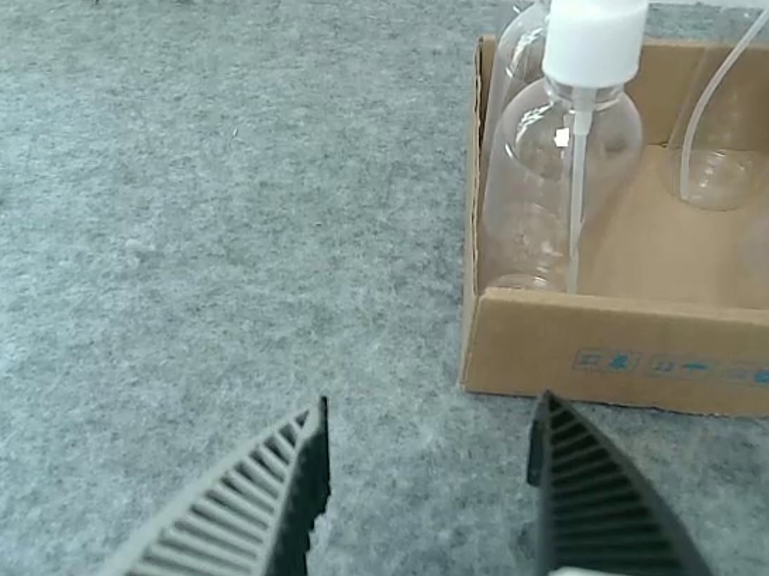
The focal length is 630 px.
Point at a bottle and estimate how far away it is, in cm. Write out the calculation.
Pixel: (571, 137)
Edges: (502, 116), (641, 143)
Size in the image = √((641 - 502)² + (143 - 116)²) = 142 px
True size ≈ 4.1 cm
Depth = focal length · true size / size in the image = 630 · 4.1 / 142 = 18.2 cm
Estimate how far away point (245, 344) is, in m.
0.25
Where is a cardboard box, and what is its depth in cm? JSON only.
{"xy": [676, 342], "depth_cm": 19.1}
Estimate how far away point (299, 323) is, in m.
0.26
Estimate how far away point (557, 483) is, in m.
0.10
